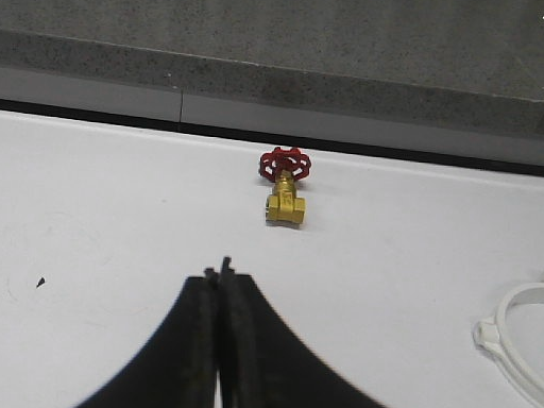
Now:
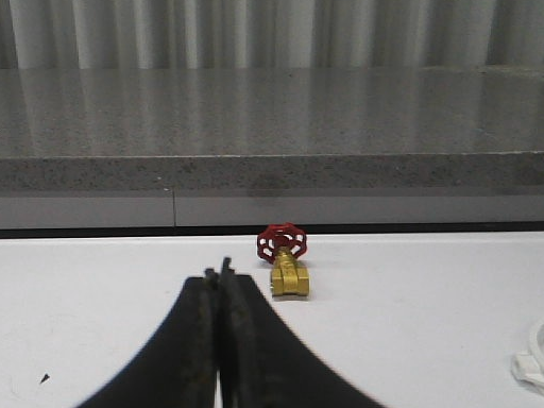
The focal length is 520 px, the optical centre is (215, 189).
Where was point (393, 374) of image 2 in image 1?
[364, 322]
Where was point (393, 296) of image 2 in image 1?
[382, 237]
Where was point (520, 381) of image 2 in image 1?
[478, 346]
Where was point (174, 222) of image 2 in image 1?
[179, 118]
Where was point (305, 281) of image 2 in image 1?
[300, 212]
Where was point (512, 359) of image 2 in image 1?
[477, 325]
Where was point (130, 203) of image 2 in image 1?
[136, 94]
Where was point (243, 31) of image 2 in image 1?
out of view
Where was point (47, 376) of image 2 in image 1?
[43, 280]
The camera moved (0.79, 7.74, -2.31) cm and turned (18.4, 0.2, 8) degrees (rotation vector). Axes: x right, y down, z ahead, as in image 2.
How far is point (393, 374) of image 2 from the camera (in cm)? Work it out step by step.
Same point in image 1: (364, 322)
Lens distortion: small
Without the rotation = (364, 322) rotated by (-18.4, -0.2, -8) degrees = (415, 495)
Disparity in y = 495 − 374 = 121 px
Pixels from centre = 495 − 189 = 306 px
Depth = (focal length × move down − pixels from centre × move ahead) / disparity = (520 × 7.74 − 306 × (-2.31)) / 121 = (4024.8 − (-706.86)) / 121 = 4731.66 / 121 = 39.1 cm
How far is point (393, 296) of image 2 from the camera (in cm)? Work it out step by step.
Same point in image 1: (382, 237)
Lens distortion: small
Without the rotation = (382, 237) rotated by (-18.4, -0.2, -8) degrees = (411, 389)
Disparity in y = 389 − 296 = 93 px
Pixels from centre = 389 − 189 = 200 px
Depth = (focal length × move down − pixels from centre × move ahead) / disparity = (520 × 7.74 − 200 × (-2.31)) / 93 = (4024.8 − (-462)) / 93 = 4486.8 / 93 = 48.2 cm
